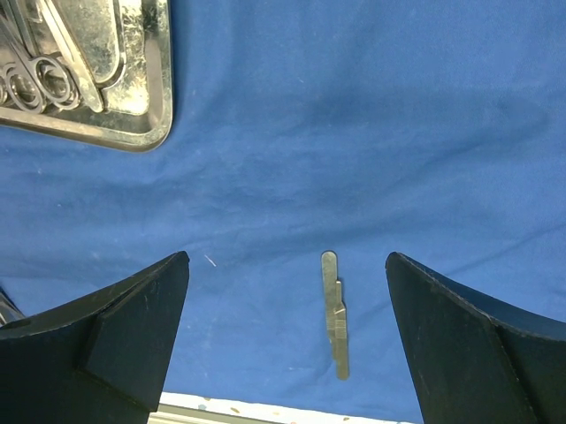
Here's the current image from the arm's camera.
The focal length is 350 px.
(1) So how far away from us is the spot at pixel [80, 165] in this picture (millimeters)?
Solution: 256 mm
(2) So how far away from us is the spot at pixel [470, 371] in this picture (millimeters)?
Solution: 81 mm
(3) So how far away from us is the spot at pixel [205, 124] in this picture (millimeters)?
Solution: 221 mm
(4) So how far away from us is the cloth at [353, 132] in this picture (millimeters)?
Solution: 206 mm
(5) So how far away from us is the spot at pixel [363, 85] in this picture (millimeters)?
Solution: 193 mm
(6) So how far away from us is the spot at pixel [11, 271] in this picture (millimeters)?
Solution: 337 mm
